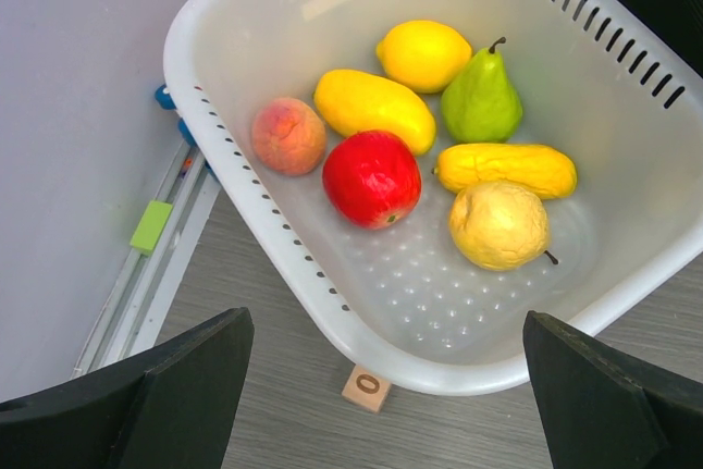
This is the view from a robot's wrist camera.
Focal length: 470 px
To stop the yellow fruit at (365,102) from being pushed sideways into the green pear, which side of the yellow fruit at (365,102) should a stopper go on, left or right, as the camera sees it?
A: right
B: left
A: right
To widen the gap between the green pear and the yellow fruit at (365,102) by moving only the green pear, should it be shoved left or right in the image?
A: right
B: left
A: right
